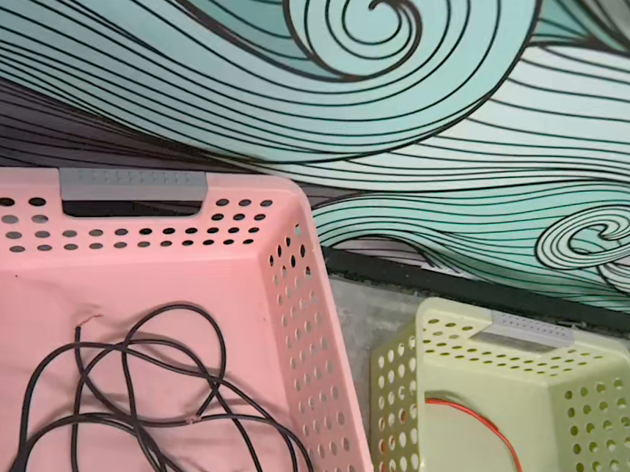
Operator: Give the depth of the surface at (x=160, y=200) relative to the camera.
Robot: Approximately 311 millimetres
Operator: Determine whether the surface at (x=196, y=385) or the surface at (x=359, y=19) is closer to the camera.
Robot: The surface at (x=359, y=19)
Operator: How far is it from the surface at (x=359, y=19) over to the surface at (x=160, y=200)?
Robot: Approximately 150 millimetres
